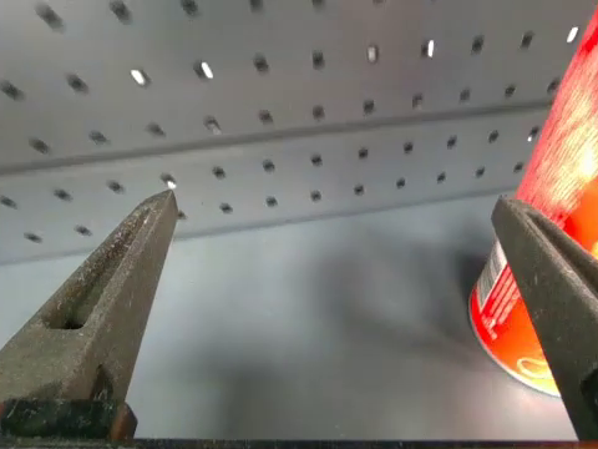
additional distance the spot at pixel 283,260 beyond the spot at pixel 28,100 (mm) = 43
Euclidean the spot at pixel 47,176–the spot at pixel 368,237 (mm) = 159
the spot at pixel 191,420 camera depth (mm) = 153
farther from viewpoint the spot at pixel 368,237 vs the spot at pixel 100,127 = spot at pixel 368,237
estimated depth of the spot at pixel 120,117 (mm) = 178
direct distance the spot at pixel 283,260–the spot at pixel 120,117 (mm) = 100
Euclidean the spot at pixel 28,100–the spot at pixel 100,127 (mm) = 28
